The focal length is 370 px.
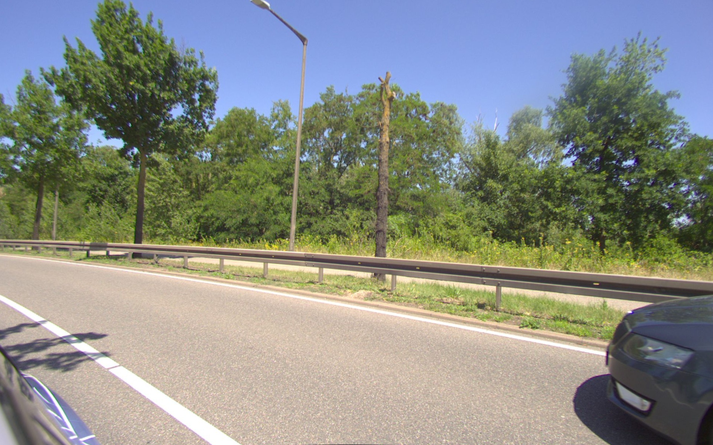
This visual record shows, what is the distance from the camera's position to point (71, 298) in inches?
299

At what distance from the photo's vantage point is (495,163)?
79.1 feet

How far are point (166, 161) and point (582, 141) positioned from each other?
105 feet

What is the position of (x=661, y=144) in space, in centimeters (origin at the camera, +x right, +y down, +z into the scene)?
(1471, -356, 1755)

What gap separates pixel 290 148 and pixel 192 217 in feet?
33.3

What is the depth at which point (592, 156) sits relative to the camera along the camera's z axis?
18.7 metres

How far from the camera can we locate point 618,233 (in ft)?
49.7

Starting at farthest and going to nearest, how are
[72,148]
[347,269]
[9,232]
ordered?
[9,232] → [72,148] → [347,269]

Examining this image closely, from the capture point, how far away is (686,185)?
14.8m

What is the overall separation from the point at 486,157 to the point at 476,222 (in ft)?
13.4

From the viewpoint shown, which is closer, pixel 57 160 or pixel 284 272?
pixel 284 272

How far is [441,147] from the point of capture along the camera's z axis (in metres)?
23.8

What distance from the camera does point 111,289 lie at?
28.3 feet

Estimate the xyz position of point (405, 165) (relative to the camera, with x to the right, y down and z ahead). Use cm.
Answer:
(336, -331, 2274)

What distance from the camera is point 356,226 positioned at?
20.4 meters

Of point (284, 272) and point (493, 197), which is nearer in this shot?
point (284, 272)

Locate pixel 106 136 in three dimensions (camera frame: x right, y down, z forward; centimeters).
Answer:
(-1037, -350, 1572)

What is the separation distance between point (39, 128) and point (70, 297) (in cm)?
1801

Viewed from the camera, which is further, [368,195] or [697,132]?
[368,195]

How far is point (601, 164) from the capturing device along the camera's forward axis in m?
17.1

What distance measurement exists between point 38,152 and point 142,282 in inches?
850

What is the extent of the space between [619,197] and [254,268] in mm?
14962

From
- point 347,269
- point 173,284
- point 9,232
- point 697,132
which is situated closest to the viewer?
point 347,269
